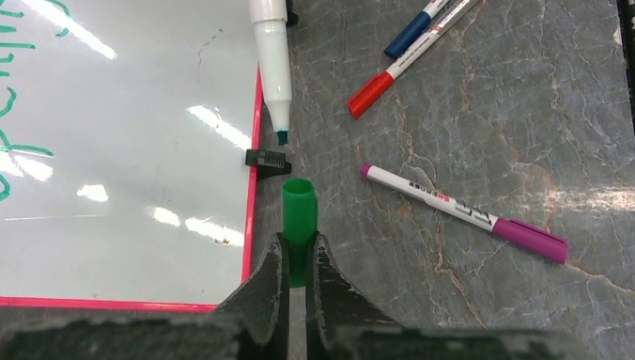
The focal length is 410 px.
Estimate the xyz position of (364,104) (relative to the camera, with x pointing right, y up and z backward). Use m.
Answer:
(0.037, 0.058, -0.321)

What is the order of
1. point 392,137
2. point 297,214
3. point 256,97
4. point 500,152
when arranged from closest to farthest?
point 297,214 < point 500,152 < point 392,137 < point 256,97

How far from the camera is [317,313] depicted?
8.2cm

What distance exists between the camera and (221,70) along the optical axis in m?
0.344

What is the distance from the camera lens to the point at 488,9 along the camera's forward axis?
1.007 ft

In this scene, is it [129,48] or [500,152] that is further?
[129,48]

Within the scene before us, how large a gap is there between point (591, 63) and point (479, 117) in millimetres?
73

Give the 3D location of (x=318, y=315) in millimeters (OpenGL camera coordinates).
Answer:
(0, -27, -80)

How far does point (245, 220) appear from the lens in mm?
317

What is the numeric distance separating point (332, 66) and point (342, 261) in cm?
16.8

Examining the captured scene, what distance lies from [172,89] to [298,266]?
259 millimetres

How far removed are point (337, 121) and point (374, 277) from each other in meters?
0.129

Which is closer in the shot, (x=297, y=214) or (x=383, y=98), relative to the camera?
(x=297, y=214)

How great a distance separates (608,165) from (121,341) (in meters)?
0.283

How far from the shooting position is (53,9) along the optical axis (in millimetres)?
309

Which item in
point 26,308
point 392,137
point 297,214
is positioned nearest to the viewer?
point 297,214

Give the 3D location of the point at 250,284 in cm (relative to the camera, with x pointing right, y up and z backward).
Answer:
(-1.7, -2.6, -9.9)

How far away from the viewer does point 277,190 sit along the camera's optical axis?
13.40 inches

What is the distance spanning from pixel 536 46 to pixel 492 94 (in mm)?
43

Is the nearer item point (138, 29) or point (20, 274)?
point (20, 274)

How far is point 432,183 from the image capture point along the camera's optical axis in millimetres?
286

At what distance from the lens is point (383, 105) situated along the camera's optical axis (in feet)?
1.056

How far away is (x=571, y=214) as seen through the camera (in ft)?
0.801
